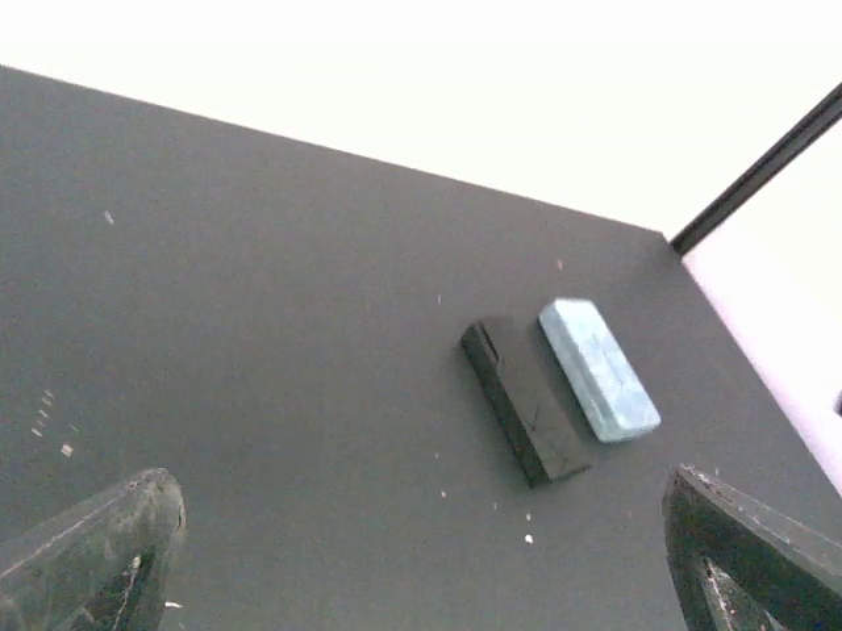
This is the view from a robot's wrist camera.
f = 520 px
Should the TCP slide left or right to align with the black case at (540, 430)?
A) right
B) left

A

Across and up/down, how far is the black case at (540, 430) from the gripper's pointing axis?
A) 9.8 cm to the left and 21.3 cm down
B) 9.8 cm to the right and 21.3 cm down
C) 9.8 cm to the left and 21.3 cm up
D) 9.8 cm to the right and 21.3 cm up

B

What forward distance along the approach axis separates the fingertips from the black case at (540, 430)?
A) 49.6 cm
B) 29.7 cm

B

